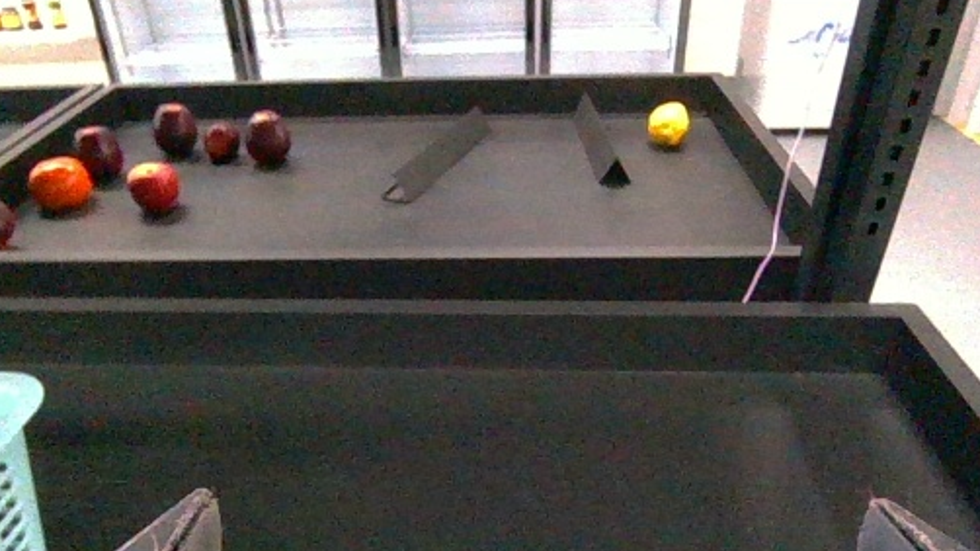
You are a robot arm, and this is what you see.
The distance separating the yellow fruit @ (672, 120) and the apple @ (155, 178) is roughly 0.8 m.
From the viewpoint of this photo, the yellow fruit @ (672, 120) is 1.3 m away.
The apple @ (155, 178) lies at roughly 1.1 m from the camera.
